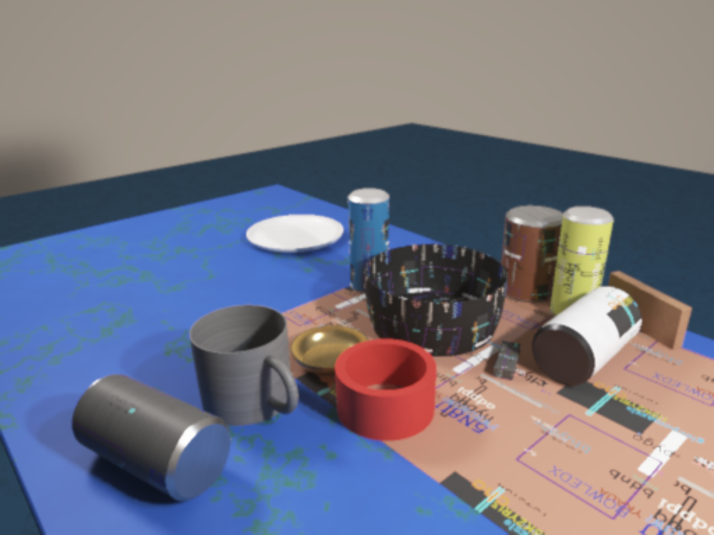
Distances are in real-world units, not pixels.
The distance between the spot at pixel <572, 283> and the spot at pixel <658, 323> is 4 inches.
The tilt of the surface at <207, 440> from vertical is 0°.
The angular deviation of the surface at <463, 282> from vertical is 9°.
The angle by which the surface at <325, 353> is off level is 0°.
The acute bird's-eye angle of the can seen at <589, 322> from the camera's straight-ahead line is 45°.
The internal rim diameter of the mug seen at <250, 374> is 3 inches.
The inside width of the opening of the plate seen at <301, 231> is 6 inches.
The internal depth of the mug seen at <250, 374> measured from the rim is 3 inches.
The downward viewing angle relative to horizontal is 24°.
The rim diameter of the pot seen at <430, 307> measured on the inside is 6 inches.
